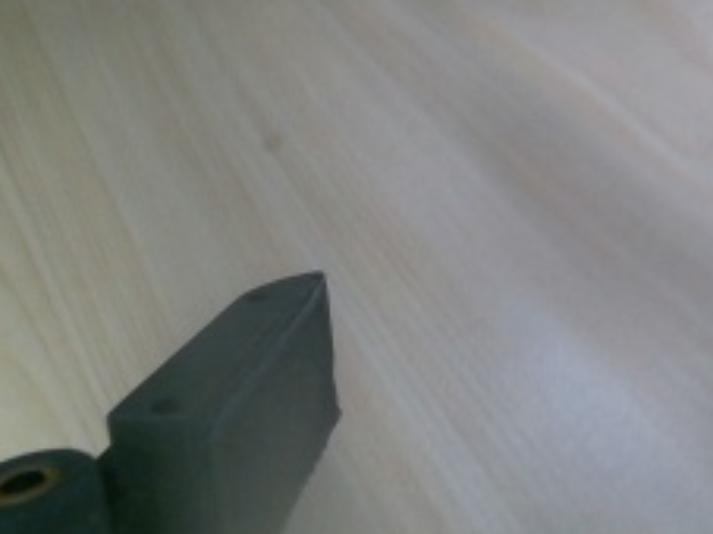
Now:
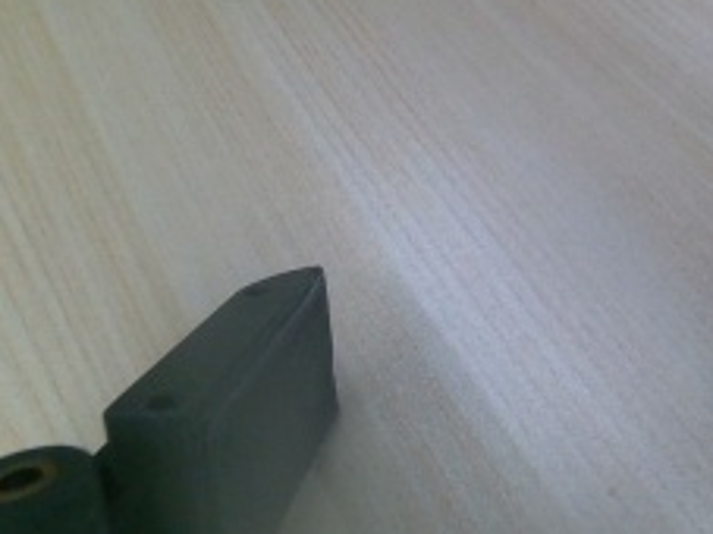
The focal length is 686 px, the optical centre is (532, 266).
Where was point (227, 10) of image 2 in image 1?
[263, 192]
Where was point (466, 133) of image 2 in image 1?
[459, 291]
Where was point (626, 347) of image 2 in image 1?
[593, 476]
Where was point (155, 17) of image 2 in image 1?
[205, 201]
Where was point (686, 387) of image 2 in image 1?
[643, 511]
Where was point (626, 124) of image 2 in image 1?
[593, 274]
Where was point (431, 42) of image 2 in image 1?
[430, 210]
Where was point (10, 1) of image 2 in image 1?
[91, 195]
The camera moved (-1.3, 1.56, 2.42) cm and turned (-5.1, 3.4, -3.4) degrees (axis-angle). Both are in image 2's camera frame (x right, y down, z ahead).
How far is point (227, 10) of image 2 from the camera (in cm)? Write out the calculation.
Same point in image 1: (263, 192)
Lens distortion: small
Without the rotation = (263, 192) rotated by (5.1, -3.4, 3.4) degrees = (217, 109)
Shift in y = 109 - 10 = 99 px
Pixels from centre = 109 - 266 = -157 px
Depth = (focal length * move down - pixels from centre * move ahead) / shift = (686 * 1.56 - (-157) * 2.42) / 99 = (1070.16 - (-379.94)) / 99 = 1450.1 / 99 = 14.6 cm
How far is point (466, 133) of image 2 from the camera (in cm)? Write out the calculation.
Same point in image 1: (459, 291)
Lens distortion: small
Without the rotation = (459, 291) rotated by (5.1, -3.4, 3.4) degrees = (418, 224)
Shift in y = 224 - 133 = 91 px
Pixels from centre = 224 - 266 = -42 px
Depth = (focal length * move down - pixels from centre * move ahead) / shift = (686 * 1.56 - (-42) * 2.42) / 91 = (1070.16 - (-101.64)) / 91 = 1171.8 / 91 = 12.9 cm
